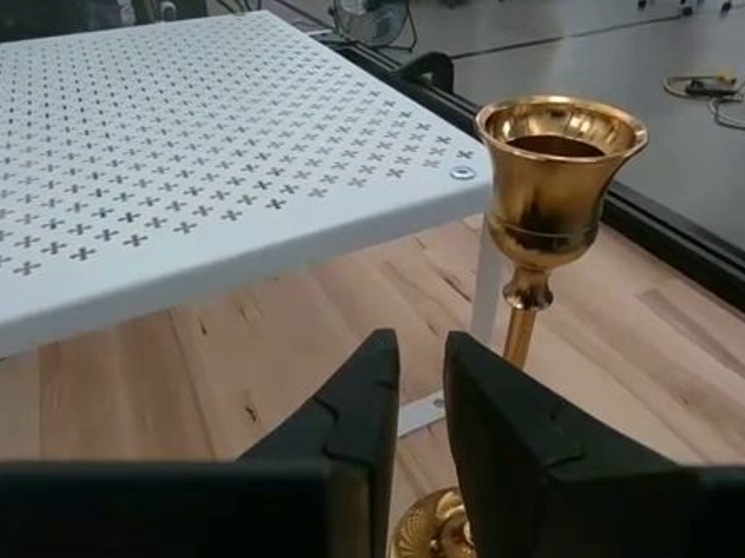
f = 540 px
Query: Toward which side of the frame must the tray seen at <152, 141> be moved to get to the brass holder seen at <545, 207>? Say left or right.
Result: right
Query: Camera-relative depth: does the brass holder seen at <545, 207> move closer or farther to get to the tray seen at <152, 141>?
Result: farther
